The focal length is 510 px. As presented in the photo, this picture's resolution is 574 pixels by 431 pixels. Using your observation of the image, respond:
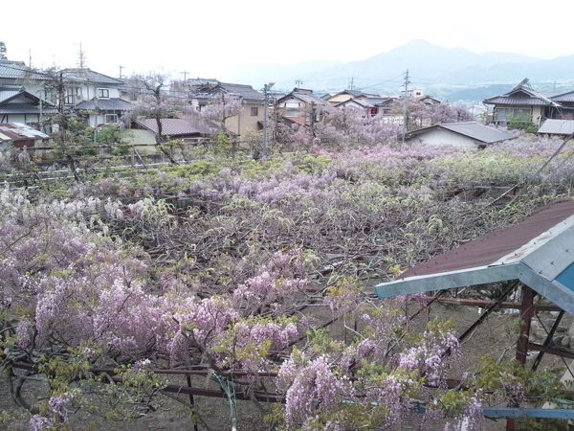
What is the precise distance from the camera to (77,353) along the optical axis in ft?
11.9

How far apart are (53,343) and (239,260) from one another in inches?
116

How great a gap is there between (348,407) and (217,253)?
479 cm

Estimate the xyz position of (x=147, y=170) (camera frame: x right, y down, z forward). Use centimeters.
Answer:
(-394, -126, 1440)

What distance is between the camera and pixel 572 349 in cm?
666

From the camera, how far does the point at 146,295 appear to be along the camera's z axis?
4.57 meters

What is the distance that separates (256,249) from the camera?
6698 millimetres

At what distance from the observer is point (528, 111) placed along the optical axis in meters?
37.9

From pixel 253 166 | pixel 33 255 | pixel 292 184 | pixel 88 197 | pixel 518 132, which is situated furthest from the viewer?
pixel 518 132

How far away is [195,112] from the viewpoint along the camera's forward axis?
1168 inches

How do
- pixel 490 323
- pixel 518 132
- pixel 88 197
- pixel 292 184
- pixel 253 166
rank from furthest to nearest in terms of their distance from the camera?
1. pixel 518 132
2. pixel 253 166
3. pixel 292 184
4. pixel 88 197
5. pixel 490 323

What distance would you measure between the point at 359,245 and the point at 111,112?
2669cm

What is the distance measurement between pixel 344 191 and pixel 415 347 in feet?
27.9

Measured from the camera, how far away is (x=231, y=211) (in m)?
10.3

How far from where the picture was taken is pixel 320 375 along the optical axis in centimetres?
303

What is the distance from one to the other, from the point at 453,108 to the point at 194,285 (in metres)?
41.2

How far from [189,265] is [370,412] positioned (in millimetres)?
4284

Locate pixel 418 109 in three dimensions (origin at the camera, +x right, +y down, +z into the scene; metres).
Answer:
(9.97, -8.02, 38.85)

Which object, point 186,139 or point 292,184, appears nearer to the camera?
point 292,184

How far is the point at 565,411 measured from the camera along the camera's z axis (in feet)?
8.92

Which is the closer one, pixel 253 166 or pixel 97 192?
pixel 97 192

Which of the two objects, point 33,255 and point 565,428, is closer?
point 565,428

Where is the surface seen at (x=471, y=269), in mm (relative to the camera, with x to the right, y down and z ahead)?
(969, 284, 2701)
